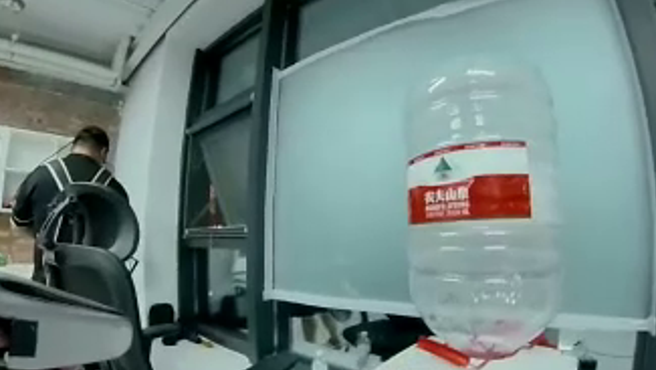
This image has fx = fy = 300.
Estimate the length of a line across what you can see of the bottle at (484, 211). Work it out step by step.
Actual size: about 20.5 cm
Endpoints: (408, 211), (560, 211)
Size in pixels = 560 - 408 = 152 px
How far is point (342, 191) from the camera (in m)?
1.290
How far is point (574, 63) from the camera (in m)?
0.797
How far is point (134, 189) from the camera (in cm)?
191.9
